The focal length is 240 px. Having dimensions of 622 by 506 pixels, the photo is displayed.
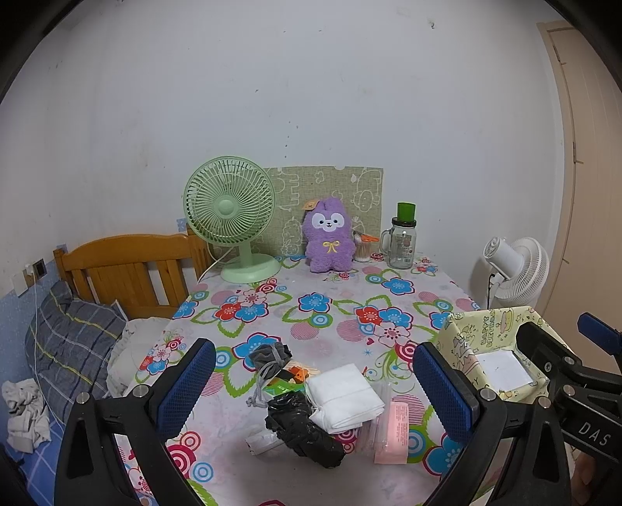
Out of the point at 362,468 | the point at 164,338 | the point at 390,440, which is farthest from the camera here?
the point at 164,338

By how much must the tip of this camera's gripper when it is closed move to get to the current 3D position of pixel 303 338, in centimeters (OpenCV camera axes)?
(-1.8, 8.6, 29.4)

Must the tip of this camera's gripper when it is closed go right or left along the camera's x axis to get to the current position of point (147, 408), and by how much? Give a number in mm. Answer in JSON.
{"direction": "left", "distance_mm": 55}

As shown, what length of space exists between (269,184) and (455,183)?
2.149 ft

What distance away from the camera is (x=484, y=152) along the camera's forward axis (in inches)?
25.76

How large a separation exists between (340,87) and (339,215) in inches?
16.46

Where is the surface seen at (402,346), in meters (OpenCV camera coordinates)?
(0.157, 0.132, 0.389)

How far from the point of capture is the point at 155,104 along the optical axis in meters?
0.53

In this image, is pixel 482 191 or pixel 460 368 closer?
pixel 460 368

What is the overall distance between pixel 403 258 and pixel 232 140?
0.63 meters

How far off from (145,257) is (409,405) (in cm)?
91.6

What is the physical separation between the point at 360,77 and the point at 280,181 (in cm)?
43.6

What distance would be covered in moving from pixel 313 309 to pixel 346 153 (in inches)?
19.06

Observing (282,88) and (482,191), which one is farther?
(482,191)

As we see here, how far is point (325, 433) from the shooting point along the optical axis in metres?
0.22

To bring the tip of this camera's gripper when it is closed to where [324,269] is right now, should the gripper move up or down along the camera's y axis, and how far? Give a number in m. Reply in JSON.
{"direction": "up", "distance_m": 0.042}

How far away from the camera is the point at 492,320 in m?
0.30

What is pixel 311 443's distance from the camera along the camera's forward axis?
7.95 inches

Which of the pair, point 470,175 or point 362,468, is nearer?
point 362,468

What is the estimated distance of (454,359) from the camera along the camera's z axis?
25.7 cm

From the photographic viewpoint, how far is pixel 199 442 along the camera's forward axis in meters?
0.22

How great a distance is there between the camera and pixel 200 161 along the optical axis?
0.65 m

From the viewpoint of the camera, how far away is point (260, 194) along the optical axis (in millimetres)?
508

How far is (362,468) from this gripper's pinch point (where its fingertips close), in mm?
210

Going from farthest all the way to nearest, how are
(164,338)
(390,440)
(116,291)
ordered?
1. (116,291)
2. (164,338)
3. (390,440)

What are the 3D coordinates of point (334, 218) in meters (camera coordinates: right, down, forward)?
(0.060, -0.153, 0.676)

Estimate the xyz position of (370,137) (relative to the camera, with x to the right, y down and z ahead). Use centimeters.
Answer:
(17.9, -41.9, 65.0)
